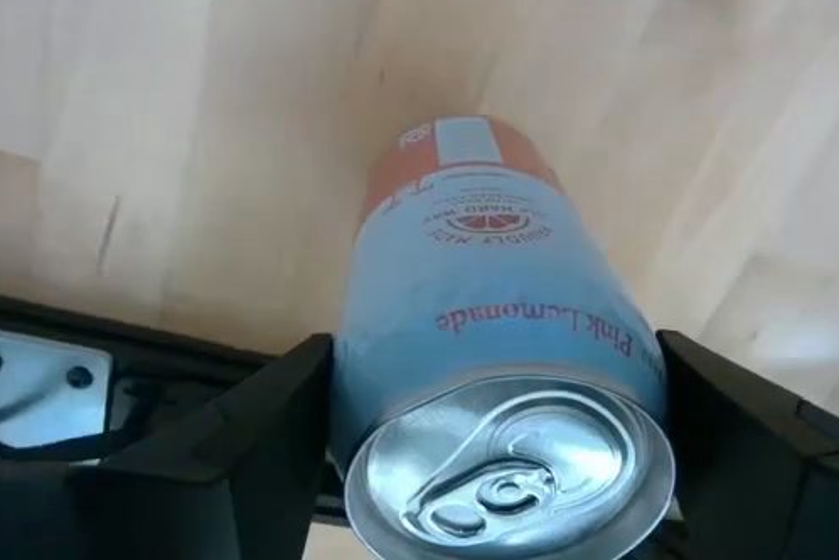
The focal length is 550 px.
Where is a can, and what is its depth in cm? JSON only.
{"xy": [504, 457], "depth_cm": 8.6}
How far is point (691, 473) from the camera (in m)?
0.08
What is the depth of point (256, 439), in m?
0.07
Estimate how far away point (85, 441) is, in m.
0.21
